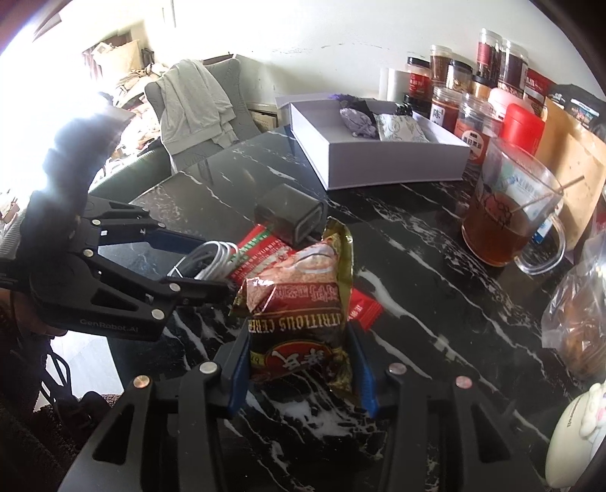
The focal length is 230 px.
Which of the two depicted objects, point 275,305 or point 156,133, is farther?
point 156,133

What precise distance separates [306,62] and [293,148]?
0.623 meters

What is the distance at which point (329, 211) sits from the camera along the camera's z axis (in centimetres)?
23.7

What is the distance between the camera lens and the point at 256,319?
9.7 centimetres

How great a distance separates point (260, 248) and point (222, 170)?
18.9 centimetres

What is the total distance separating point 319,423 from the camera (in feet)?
0.388

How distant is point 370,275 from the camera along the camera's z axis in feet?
0.609

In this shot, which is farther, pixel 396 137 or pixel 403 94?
pixel 403 94

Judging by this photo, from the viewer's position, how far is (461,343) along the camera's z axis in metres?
0.140

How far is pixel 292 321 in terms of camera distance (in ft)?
0.317

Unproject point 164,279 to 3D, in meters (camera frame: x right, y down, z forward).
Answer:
(-0.084, 0.011, 0.125)

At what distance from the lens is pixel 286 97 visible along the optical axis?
0.538 m

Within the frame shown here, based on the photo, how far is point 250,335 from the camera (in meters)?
0.097

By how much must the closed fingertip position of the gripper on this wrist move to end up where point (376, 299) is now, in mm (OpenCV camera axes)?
(57, -7, 42)

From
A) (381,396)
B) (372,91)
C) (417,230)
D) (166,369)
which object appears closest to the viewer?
(381,396)

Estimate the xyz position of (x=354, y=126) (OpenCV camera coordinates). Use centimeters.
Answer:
(9.3, -23.4, 34.6)

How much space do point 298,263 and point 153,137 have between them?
209.3 cm

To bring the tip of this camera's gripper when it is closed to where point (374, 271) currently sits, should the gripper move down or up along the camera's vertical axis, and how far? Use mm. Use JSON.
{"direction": "up", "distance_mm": 28}

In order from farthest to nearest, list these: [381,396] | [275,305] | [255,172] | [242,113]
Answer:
[242,113] > [255,172] > [275,305] > [381,396]

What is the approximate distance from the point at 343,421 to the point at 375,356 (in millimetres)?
70

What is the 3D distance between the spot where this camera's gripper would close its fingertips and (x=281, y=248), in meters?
0.083

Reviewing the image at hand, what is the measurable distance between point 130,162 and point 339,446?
1.160 m

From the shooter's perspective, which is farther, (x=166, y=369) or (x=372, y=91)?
(x=372, y=91)

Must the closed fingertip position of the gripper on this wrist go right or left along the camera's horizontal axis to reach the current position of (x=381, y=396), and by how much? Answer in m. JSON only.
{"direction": "right", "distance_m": 0.027}

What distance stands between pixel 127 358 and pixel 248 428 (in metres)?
0.120

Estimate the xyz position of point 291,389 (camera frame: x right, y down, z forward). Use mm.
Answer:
(-6, 82, 134)

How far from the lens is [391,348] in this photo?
0.146m
